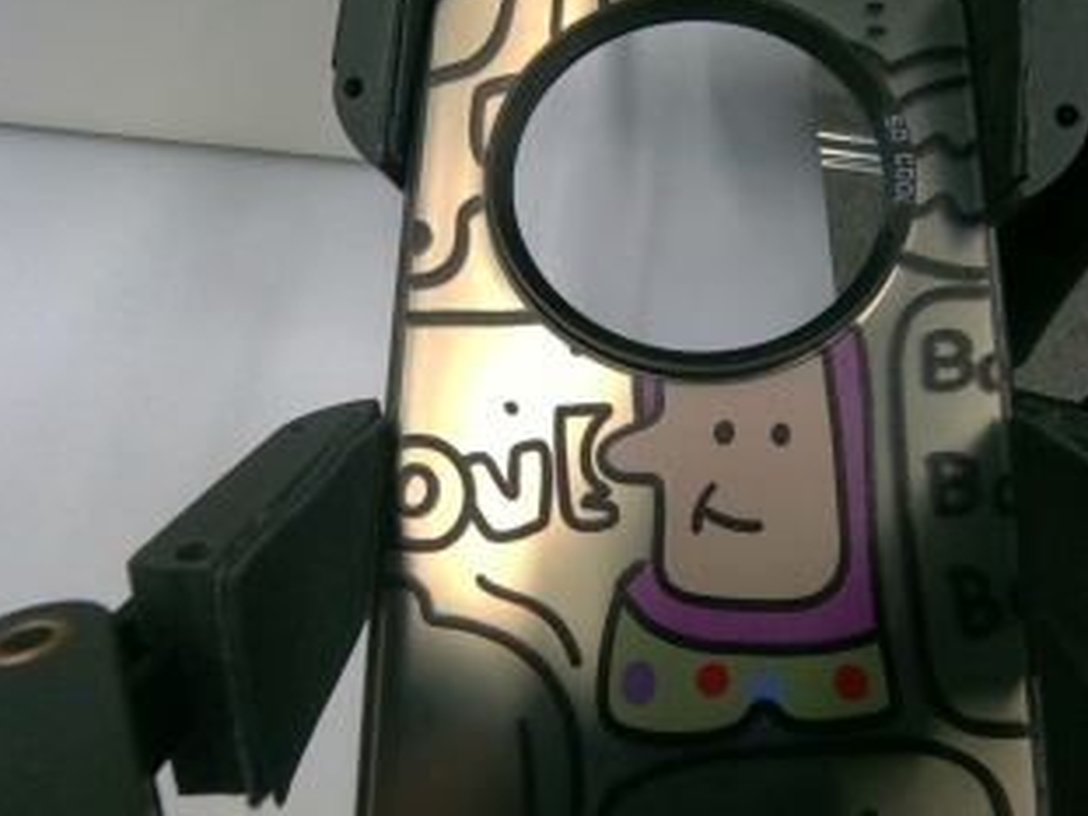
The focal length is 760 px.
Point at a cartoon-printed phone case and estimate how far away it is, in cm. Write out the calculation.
Position in the image: (697, 621)
Opposite edges: (390, 395), (1002, 395)
Apparent size = 1002 − 390 = 612 px
Physical size ≈ 7.1 cm
Distance from the camera = focal length × physical size / apparent size = 760 × 7.1 / 612 = 8.8 cm
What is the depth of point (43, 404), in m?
0.20
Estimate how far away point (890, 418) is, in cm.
8.6
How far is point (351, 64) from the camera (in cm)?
10.3
